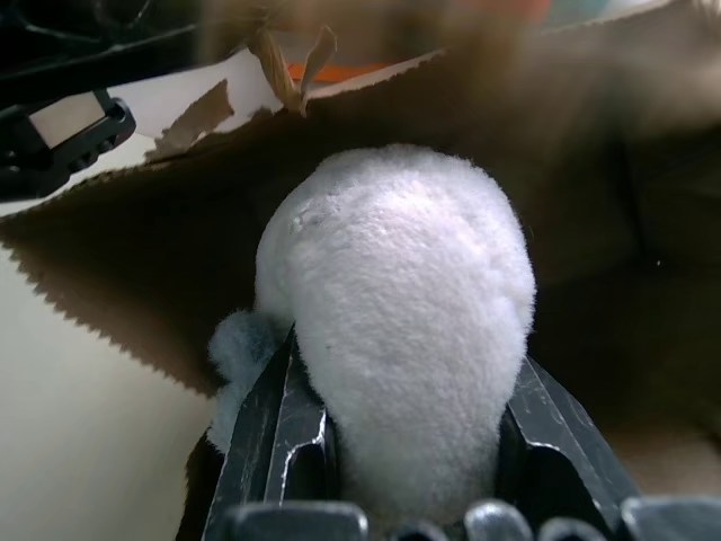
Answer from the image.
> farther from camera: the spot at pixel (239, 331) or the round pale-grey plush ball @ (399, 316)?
the spot at pixel (239, 331)
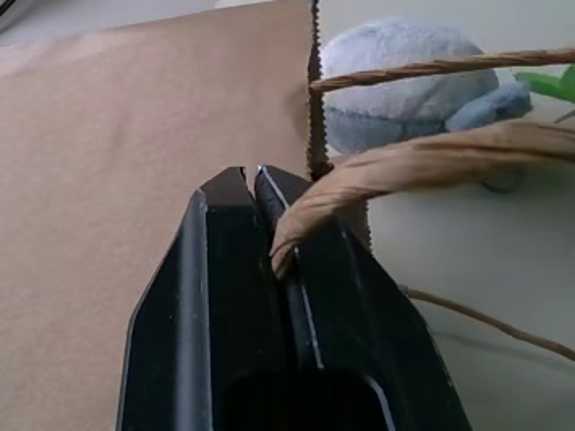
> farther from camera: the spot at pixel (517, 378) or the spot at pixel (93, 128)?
the spot at pixel (517, 378)
